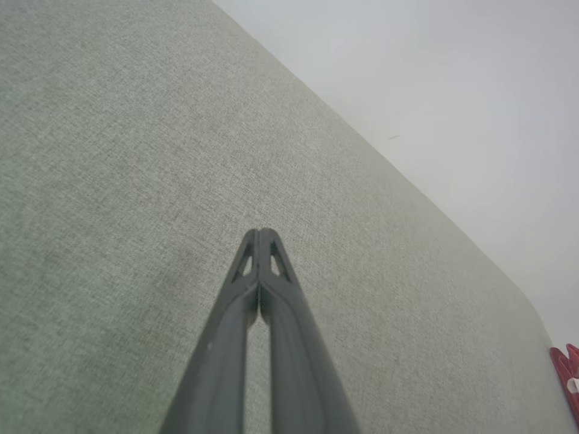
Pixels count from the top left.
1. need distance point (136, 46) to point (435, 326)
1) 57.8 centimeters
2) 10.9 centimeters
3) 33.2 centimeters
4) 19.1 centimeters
3
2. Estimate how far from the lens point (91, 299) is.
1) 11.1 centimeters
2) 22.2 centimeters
1
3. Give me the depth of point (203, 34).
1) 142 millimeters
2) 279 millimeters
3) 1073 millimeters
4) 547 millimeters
2
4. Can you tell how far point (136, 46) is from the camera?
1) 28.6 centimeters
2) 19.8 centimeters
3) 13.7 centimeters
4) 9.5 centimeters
2
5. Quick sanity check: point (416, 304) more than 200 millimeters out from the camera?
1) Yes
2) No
1
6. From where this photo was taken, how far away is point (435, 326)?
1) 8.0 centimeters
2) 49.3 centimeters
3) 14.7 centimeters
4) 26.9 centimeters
4
